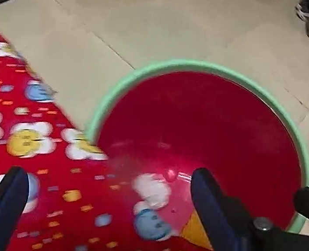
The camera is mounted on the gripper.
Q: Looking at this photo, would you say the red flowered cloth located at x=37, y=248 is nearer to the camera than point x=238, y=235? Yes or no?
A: no
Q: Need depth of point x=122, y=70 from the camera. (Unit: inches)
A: about 40.7 in
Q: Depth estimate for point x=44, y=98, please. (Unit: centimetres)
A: about 23.6 cm
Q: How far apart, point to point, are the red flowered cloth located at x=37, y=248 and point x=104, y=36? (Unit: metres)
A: about 1.103 m
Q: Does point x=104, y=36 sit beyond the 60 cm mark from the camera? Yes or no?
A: yes
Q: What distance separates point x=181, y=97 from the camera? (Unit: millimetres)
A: about 344 mm
